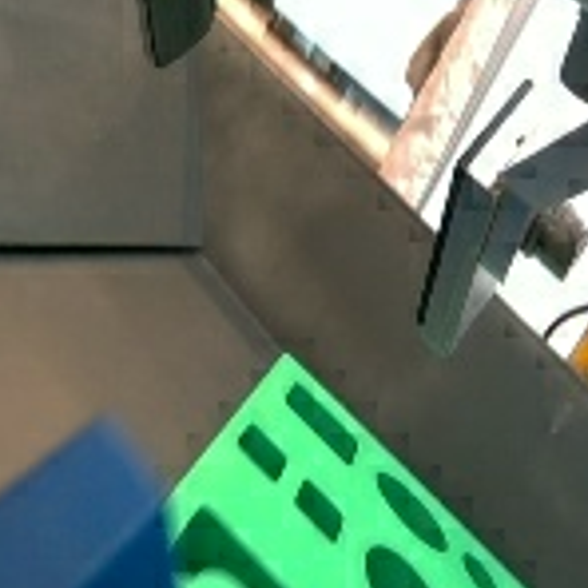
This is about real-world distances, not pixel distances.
Pixel (113, 522) lies at a distance from pixel (49, 264) of about 315 millimetres.
Pixel (220, 184) appears at a camera distance of 603 millimetres.
The distance between the camera and pixel (391, 542) comes out to 361 millimetres.
The real-world distance between pixel (133, 244) and pixel (303, 311) is approximately 159 millimetres.
Measured in 3D, the distance from pixel (391, 542) to pixel (220, 184) is 332 millimetres.
Along the depth axis, pixel (303, 311) lies beyond pixel (49, 264) by 135 millimetres.
From the lens, pixel (113, 522) is about 151 millimetres away.
The depth at pixel (113, 25) is 522 millimetres.
